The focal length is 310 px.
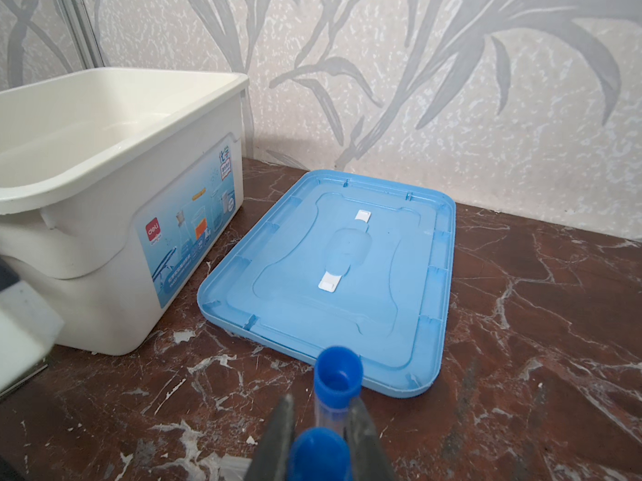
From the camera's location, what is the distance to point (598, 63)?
15.48 inches

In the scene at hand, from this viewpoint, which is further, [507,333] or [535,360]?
[507,333]

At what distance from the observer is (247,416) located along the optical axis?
0.814 ft

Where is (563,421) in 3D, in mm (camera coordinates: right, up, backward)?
(191, -134, -252)

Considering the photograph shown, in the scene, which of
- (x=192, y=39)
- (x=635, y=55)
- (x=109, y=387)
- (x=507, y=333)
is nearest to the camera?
(x=109, y=387)

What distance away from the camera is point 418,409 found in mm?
256

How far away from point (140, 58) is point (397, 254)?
26.59 inches

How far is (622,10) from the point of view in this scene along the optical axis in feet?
1.19

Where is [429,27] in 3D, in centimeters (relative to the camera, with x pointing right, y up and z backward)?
(15.4, 28.5, -44.0)

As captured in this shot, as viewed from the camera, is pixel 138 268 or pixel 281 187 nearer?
pixel 138 268

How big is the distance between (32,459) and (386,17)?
23.40 inches

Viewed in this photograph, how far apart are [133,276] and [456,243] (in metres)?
0.38

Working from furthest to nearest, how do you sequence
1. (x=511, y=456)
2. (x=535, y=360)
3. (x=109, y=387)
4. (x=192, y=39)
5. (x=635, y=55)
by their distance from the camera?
(x=192, y=39) → (x=635, y=55) → (x=535, y=360) → (x=109, y=387) → (x=511, y=456)

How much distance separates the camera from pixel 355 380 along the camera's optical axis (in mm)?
97

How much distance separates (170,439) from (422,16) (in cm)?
54.6

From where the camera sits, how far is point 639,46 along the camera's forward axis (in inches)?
14.63

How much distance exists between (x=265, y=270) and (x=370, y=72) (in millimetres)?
349

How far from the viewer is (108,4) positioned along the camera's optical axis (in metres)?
0.62

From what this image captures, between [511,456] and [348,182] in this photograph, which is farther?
[348,182]

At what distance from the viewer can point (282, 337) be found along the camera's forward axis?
0.30 m

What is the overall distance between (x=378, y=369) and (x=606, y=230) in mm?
451

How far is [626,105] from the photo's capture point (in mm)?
403

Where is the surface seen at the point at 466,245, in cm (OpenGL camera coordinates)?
(19.4, -0.5, -42.0)
